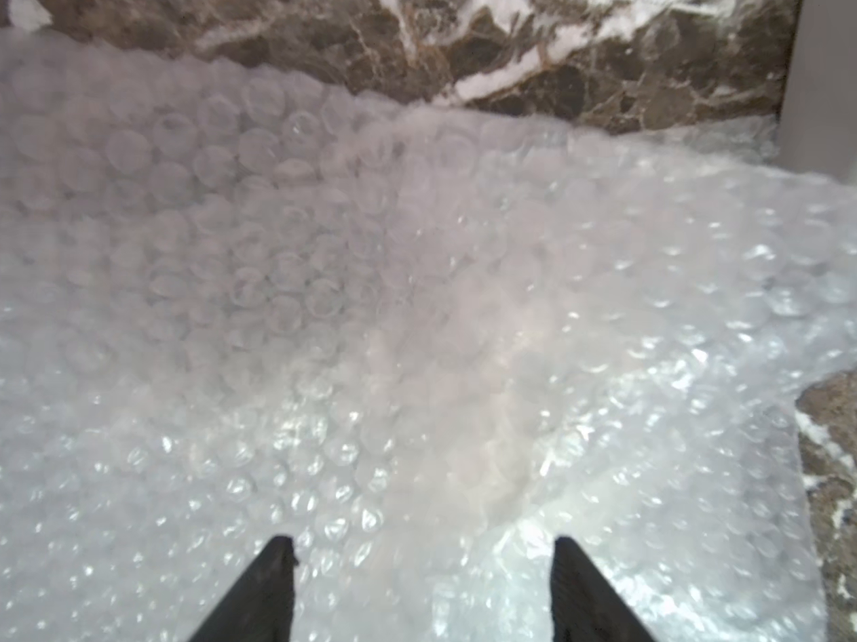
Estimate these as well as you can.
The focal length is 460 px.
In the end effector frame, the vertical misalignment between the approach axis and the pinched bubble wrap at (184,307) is 3.0 cm up.
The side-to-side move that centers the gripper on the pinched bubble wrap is 6.5 cm to the left.
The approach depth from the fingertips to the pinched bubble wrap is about 4.9 cm.
